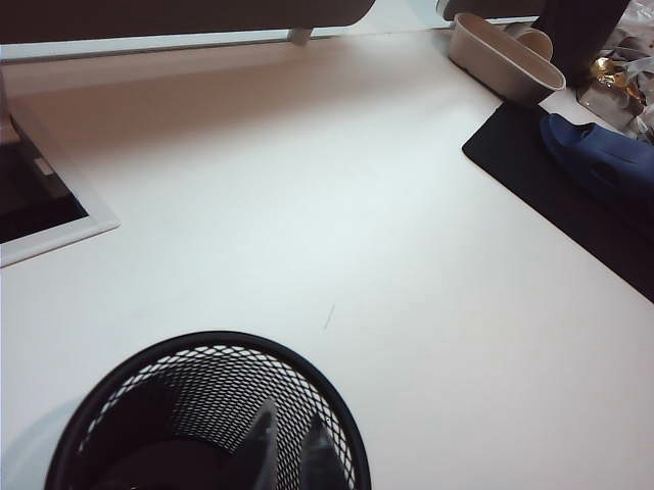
| estimated depth of the spot at (334, 248) (meters) | 0.350 |
| estimated depth of the spot at (90, 282) (meters) | 0.253 |
| estimated depth of the spot at (309, 212) (meters) | 0.362 |
| estimated depth of the spot at (100, 196) (meters) | 0.291 |
| estimated depth of the spot at (251, 87) (meters) | 0.437 |
| estimated depth of the spot at (190, 310) (meters) | 0.268 |
| depth of the spot at (239, 165) (meters) | 0.362 |
